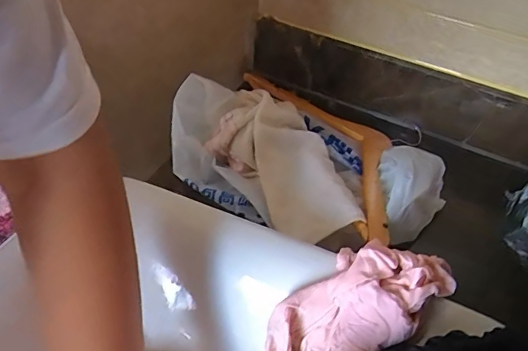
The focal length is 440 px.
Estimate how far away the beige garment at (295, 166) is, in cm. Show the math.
Edges: (237, 93), (349, 225)
True size ≈ 21.8 cm
Apparent size = √((349 − 237)² + (225 − 93)²) = 173 px
Distance = focal length × true size ÷ apparent size = 440 × 21.8 ÷ 173 = 55.4 cm
